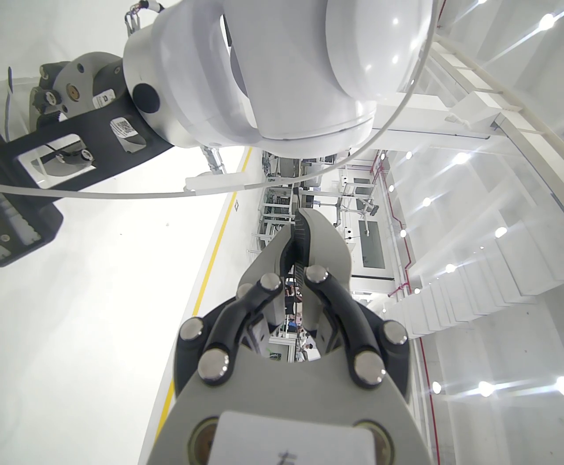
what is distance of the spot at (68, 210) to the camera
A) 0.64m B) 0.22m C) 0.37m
B
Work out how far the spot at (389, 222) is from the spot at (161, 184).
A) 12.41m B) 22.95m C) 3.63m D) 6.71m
D
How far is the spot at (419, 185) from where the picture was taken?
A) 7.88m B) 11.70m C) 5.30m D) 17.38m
C
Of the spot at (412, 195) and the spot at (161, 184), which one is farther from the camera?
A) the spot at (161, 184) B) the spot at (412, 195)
B
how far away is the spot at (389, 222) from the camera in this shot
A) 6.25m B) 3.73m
A
